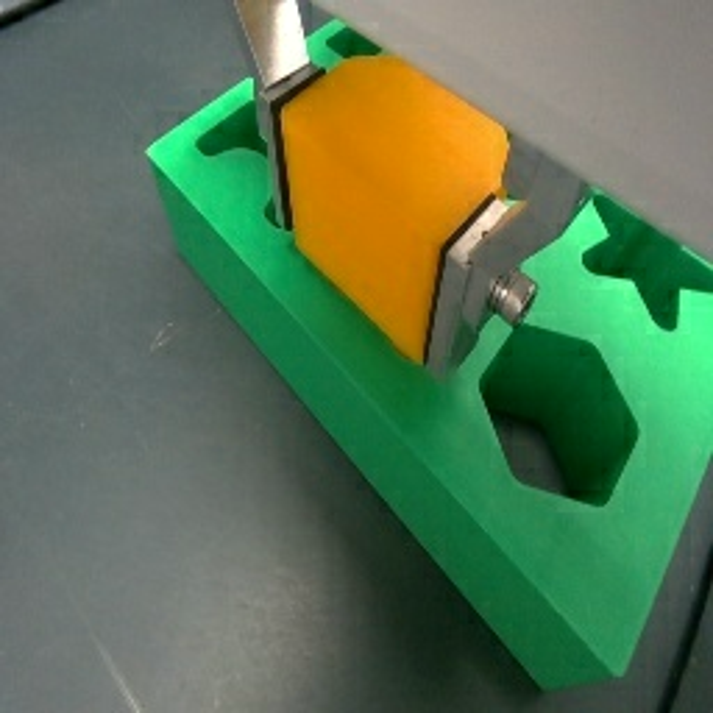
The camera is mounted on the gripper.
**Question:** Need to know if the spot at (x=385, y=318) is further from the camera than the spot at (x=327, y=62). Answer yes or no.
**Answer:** no

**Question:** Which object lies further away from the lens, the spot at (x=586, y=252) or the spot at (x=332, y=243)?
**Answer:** spot at (x=586, y=252)

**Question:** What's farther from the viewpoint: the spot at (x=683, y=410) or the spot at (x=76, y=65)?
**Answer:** spot at (x=76, y=65)

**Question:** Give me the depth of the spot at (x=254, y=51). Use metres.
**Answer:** 0.134

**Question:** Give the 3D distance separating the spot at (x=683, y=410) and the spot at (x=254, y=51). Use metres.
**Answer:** 0.170

